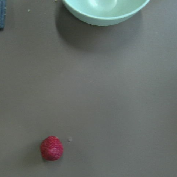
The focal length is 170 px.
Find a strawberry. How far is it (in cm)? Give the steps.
Pixel: (51, 148)
Opposite edges: (40, 148), (63, 148)
Apparent size = 63 - 40 = 23 px
Actual size ≈ 3.1 cm
Depth = focal length · actual size / apparent size = 170 · 3.1 / 23 = 22.9 cm
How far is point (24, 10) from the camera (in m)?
0.274
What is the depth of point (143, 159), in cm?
24.2
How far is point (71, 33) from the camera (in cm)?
26.7
